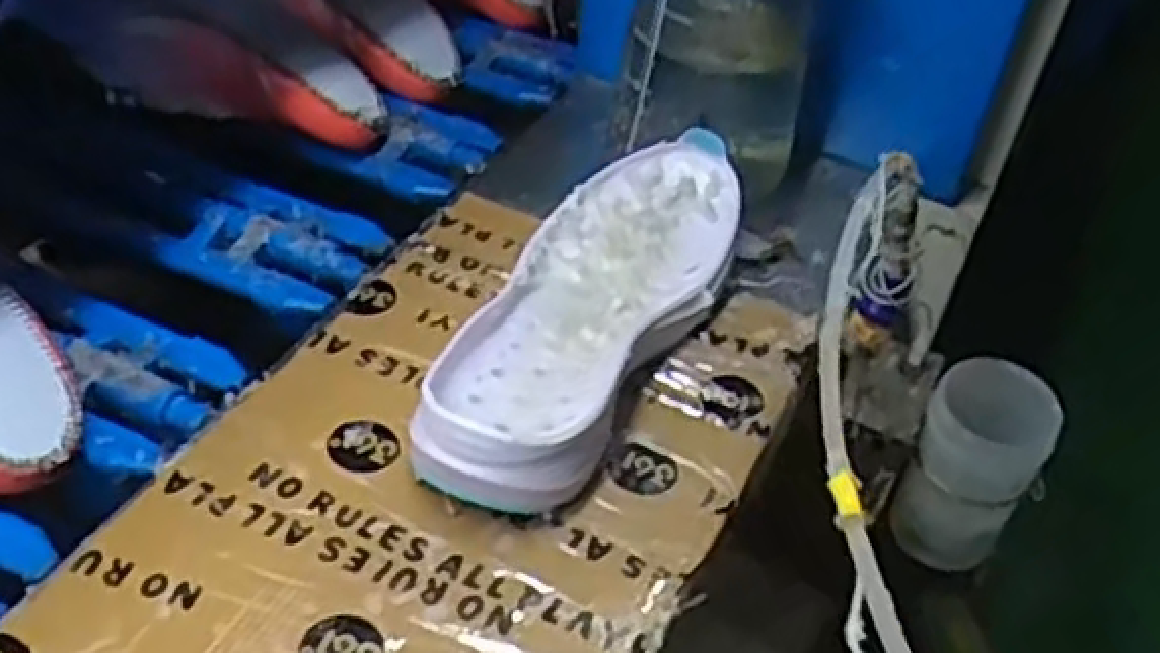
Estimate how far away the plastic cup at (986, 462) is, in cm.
75.2
